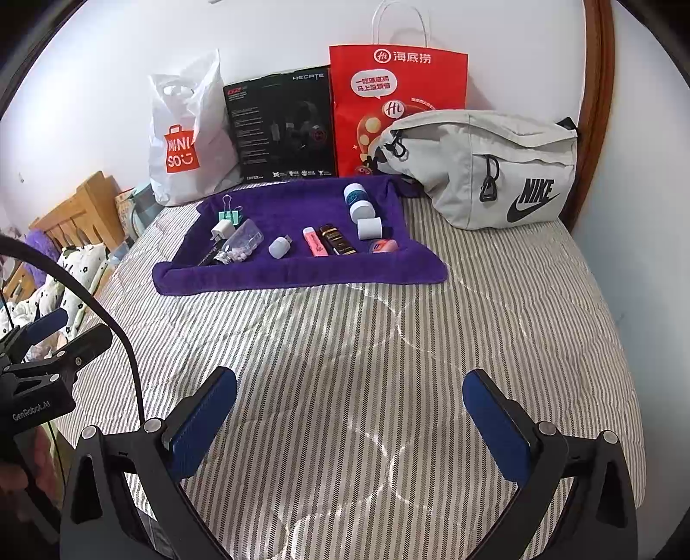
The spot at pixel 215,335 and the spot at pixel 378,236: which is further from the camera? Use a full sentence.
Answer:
Of the spot at pixel 215,335 and the spot at pixel 378,236, the one farther from the camera is the spot at pixel 378,236.
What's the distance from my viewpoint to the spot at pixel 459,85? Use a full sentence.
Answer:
The spot at pixel 459,85 is at a depth of 31.5 cm.
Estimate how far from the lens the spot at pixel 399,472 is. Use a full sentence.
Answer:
The image puts the spot at pixel 399,472 at a depth of 18.4 cm.
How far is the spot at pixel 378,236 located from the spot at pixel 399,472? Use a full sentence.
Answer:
The real-world distance between the spot at pixel 378,236 and the spot at pixel 399,472 is approximately 28.6 cm.
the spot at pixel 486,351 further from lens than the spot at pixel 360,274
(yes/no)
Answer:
No
